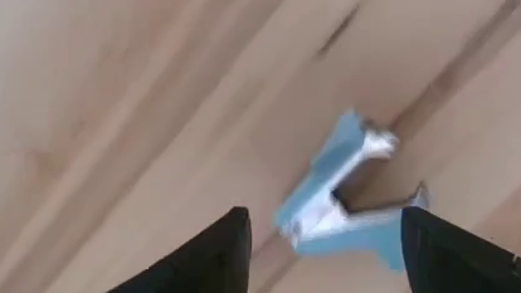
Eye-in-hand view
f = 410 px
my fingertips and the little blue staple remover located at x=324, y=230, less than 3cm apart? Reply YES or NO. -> NO
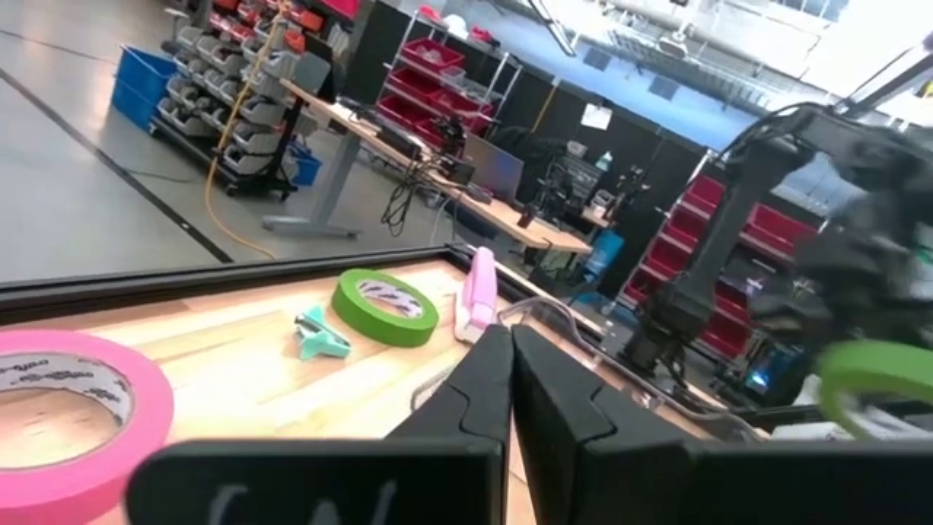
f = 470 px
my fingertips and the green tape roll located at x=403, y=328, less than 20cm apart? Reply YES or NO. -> NO
